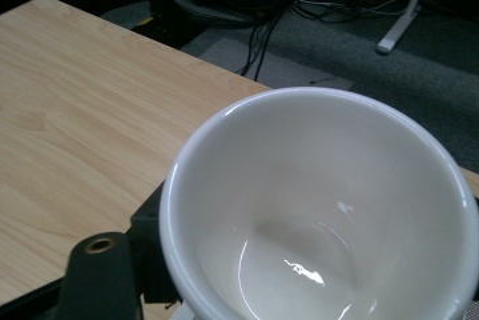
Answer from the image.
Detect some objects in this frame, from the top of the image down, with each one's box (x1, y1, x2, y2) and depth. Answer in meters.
white metal leg: [377, 0, 418, 55]; 1.412 m
black cable: [236, 20, 273, 76]; 1.492 m

